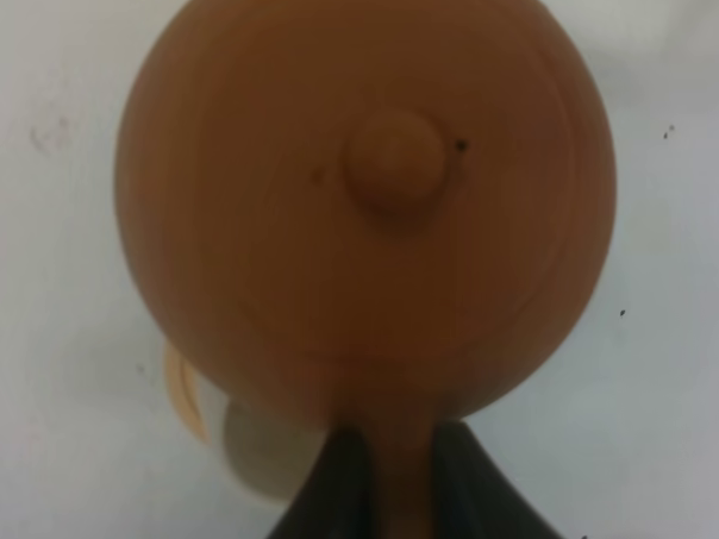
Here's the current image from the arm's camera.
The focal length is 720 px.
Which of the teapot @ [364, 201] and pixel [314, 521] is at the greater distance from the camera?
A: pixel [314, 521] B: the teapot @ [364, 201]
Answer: B
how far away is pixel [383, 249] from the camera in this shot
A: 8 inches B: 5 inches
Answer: B
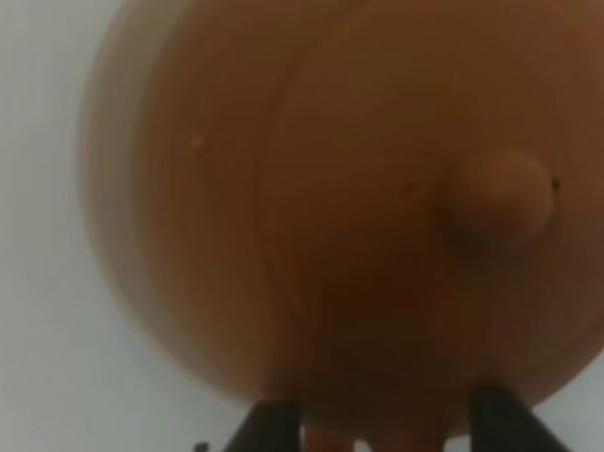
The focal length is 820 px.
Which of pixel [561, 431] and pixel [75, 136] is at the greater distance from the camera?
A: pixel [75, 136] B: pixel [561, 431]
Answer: B
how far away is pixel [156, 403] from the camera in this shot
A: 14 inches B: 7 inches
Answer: B
